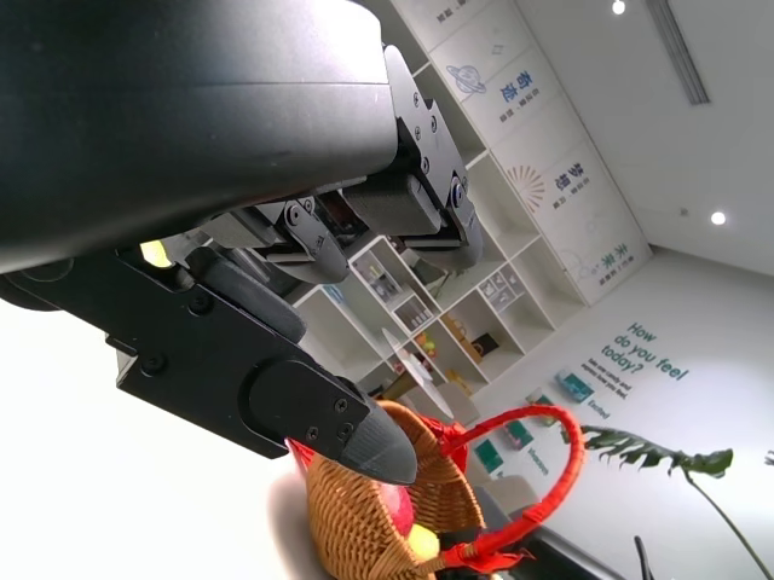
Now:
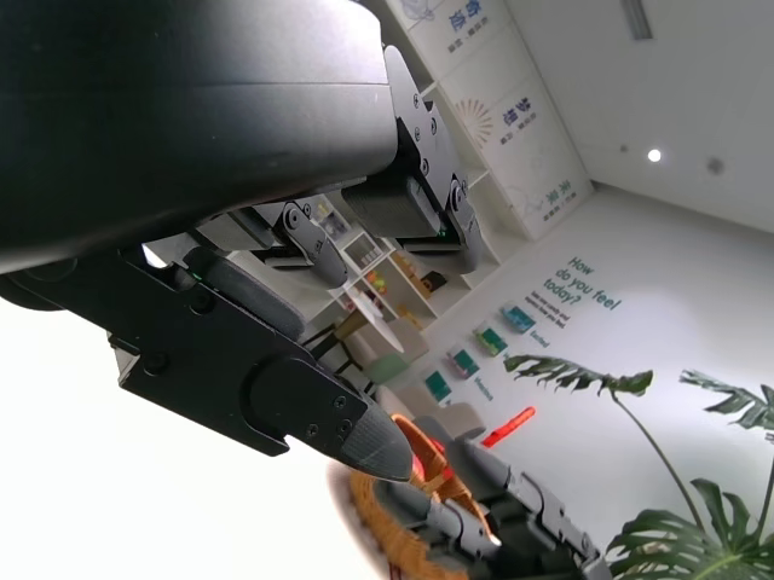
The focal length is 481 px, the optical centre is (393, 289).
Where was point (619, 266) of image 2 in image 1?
[684, 333]
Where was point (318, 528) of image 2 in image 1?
out of view
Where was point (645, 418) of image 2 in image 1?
[723, 502]
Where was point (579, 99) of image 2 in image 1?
[634, 164]
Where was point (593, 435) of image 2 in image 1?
[663, 520]
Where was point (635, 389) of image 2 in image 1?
[713, 470]
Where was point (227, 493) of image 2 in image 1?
[270, 561]
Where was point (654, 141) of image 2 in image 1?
[717, 205]
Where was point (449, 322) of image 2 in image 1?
[500, 387]
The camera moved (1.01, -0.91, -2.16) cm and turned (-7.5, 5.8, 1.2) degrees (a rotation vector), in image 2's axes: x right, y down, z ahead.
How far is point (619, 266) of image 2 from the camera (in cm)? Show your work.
Match in image 1: (684, 333)
Lens distortion: small
With the camera's turn undone = (684, 333) rotated by (7.5, -5.8, -1.2) degrees = (621, 264)
Parallax in x = 621 - 619 = 2 px, too small to triangulate
Estimated depth ~ 351.0 cm
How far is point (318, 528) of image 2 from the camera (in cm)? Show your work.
Match in image 1: out of view, so can't triangulate
Estimated depth ~ 42.7 cm
